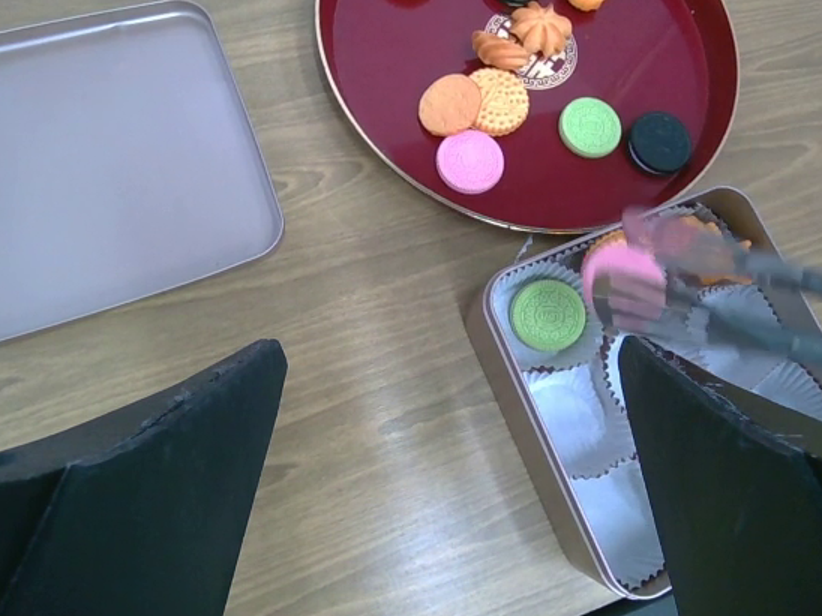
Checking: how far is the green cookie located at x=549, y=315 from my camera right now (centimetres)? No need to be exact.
35 centimetres.
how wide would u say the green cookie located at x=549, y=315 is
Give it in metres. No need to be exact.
0.05 metres.
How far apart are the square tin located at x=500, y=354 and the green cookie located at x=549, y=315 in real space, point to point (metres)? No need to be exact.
0.06 metres.
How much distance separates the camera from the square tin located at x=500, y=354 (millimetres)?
313 millimetres.
